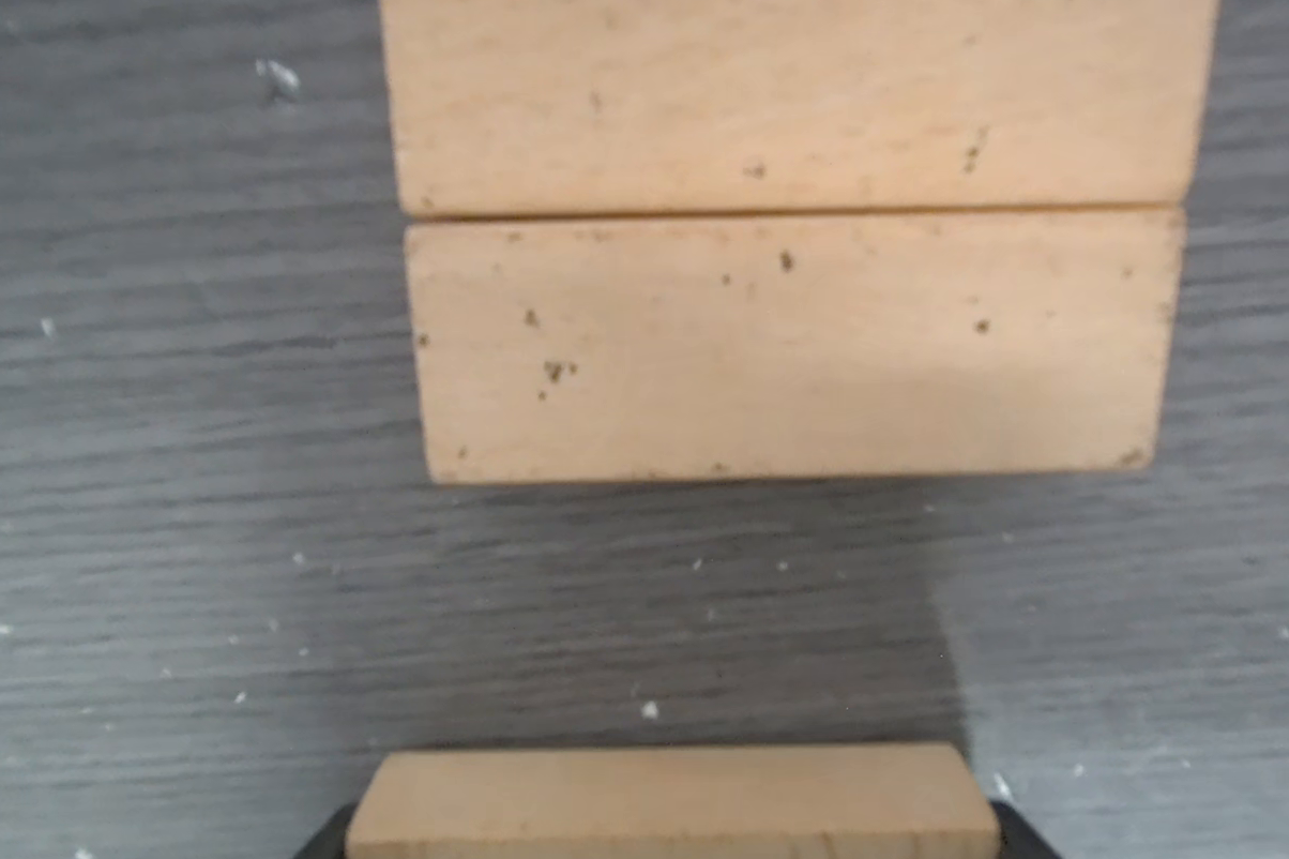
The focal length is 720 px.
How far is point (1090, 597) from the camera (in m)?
0.093
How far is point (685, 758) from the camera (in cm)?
9.4
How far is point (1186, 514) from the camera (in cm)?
9.0
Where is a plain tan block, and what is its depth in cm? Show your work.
Location: (815, 50)
Edge pixels: (387, 60), (1211, 44)
Apparent size = √((1211 - 387)² + (60 - 44)²) = 824 px
True size ≈ 7.4 cm
Depth = focal length · true size / apparent size = 720 · 7.4 / 824 = 6.5 cm
